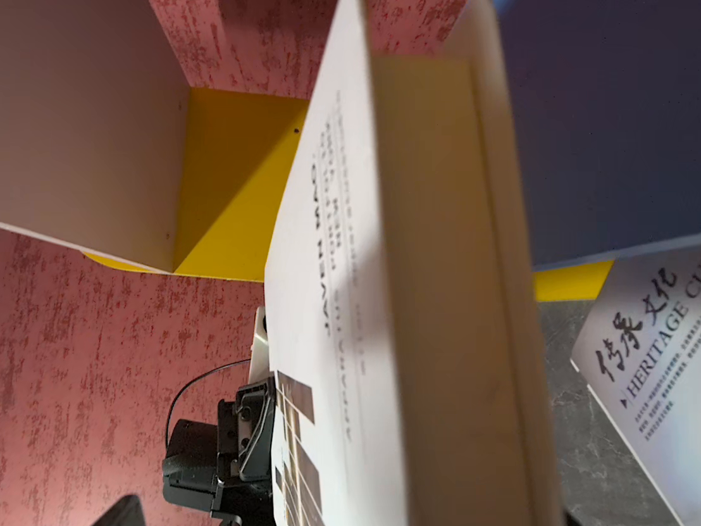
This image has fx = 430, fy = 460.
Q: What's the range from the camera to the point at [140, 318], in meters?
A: 0.805
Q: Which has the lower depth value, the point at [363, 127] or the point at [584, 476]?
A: point at [363, 127]
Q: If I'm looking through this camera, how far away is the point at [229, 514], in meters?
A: 0.390
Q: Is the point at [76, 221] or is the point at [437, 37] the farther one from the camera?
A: point at [437, 37]
